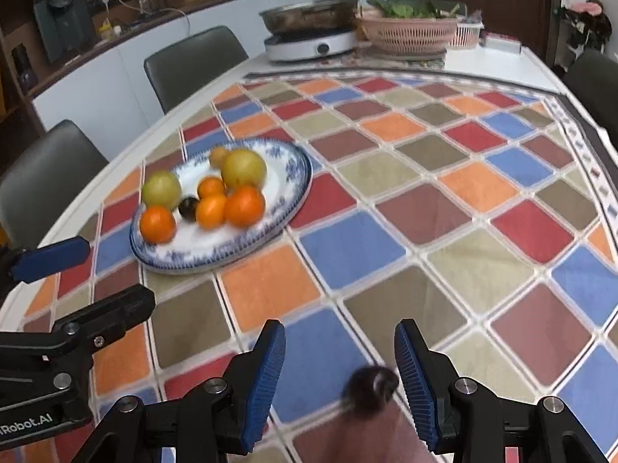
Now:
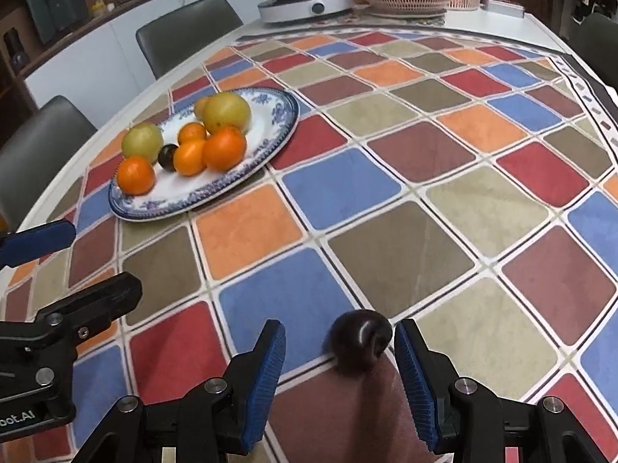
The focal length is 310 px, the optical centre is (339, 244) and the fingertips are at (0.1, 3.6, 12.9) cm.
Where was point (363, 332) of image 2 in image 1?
[376, 384]
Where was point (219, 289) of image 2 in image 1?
[248, 341]
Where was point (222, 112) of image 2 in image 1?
[240, 169]
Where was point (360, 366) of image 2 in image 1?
[373, 410]
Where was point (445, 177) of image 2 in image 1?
[444, 240]
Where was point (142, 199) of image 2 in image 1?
[166, 249]
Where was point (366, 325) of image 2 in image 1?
[378, 378]
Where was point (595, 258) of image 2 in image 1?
[573, 310]
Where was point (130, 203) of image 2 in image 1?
[154, 252]
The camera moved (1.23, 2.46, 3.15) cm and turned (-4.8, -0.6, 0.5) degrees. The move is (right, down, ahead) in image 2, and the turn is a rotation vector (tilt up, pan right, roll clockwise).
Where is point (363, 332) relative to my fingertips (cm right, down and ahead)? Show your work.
In image 1: (376, 384)
Lens distortion: too large to triangulate
Estimated depth ≈ 13.2 cm
Right of the camera ≈ 1.0 cm
Down from the camera ≈ 3.9 cm
From the fingertips = (right, down, depth) − fingertips = (1.0, 3.9, 13.2) − (0.1, 3.6, 12.9) = (0.9, 0.3, 0.3) cm
Is that point where the fingertips would close? yes
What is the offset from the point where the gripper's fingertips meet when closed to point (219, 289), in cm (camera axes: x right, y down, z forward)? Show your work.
In image 1: (248, 341)
Lens distortion: small
Corrected for the turn = (248, 341) rotated by (4.8, 0.6, -0.5) degrees = (254, 314)
Parallax in x = 254 − 219 = 35 px
Pixels from centre = 254 − 339 = -85 px
Depth = (focal length × move right − pixels from centre × move ahead) / parallax = (310 × 1.23 − (-85) × 3.15) / 35 = (381.3 − (-267.75)) / 35 = 649.05 / 35 = 18.5 cm
Right of the camera ≈ -7.6 cm
Down from the camera ≈ 2.9 cm
From the fingertips = (right, down, depth) − fingertips = (-7.6, 2.9, 18.5) − (0.1, 3.6, 12.9) = (-7.7, -0.7, 5.6) cm
Is that point where the fingertips would close? no
